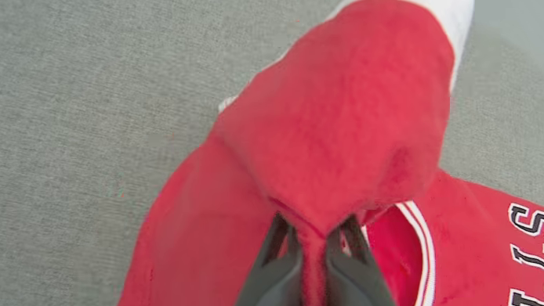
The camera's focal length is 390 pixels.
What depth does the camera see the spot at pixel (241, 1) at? 30.9 cm
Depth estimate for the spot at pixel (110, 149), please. 23.8 cm
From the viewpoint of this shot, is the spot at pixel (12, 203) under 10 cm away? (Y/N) N
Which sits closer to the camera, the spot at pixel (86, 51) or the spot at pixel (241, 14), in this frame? The spot at pixel (86, 51)
